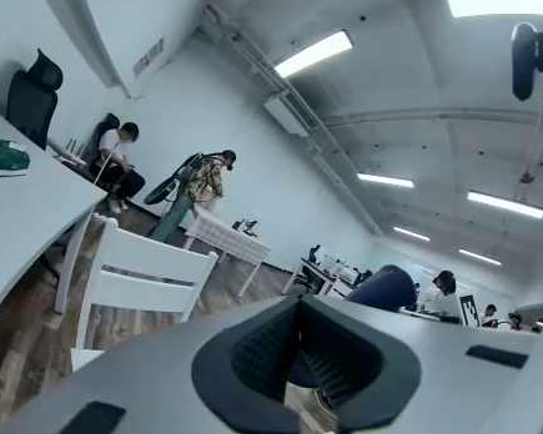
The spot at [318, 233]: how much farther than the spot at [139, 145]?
Estimated 8.1ft.
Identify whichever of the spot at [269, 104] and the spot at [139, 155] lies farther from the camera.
It's the spot at [269, 104].
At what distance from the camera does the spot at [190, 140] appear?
Close to 9.5ft.
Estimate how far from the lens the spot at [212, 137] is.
It's roughly 10.0ft from the lens.
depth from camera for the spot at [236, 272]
Somewhere near 10.1ft.
